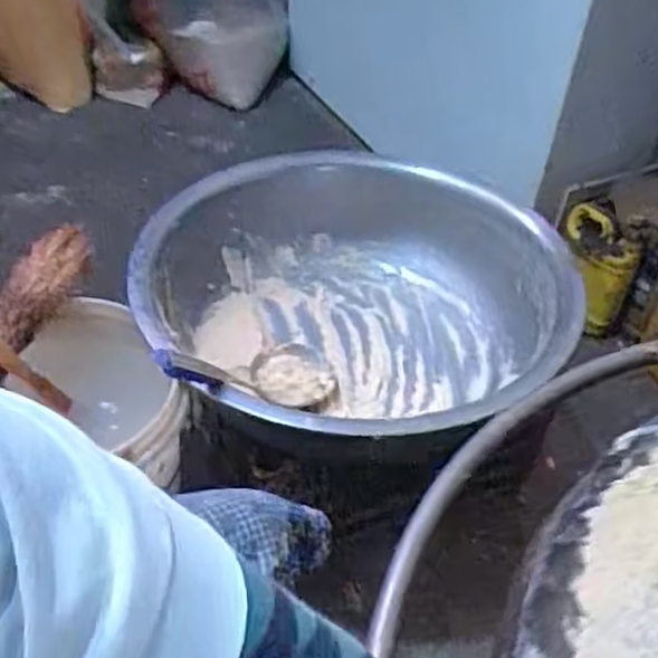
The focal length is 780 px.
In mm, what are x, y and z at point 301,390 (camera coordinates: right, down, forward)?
(-37, 81, 1028)

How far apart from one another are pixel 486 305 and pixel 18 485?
98.1 cm

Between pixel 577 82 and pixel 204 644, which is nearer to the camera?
pixel 204 644

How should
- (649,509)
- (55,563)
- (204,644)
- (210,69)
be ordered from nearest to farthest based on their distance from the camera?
(55,563) → (204,644) → (649,509) → (210,69)

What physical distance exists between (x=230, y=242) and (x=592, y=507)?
78.7 cm

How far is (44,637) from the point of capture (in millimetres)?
189

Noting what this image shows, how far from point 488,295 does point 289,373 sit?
31.8 cm

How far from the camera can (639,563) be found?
0.497 metres

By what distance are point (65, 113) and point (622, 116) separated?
1.833m

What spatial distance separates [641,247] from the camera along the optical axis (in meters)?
1.399

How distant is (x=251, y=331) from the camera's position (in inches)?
43.50

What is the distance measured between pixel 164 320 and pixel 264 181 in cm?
33.3

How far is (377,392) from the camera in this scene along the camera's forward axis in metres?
1.048

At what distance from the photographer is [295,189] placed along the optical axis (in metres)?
1.228

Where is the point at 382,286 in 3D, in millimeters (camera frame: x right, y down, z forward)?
(83, -66, 1226)

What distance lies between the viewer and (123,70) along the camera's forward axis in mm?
2614

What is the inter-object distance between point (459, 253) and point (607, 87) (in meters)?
0.513

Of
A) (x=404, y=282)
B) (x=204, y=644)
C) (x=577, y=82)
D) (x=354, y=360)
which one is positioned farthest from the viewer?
(x=577, y=82)

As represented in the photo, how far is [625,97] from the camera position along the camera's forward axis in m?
1.441

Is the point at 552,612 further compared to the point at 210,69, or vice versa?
the point at 210,69

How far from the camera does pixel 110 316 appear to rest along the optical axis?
3.096 ft

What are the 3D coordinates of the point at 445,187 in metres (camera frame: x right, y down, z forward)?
(0.174, -0.212, 1.184)

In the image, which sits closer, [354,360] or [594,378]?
[594,378]
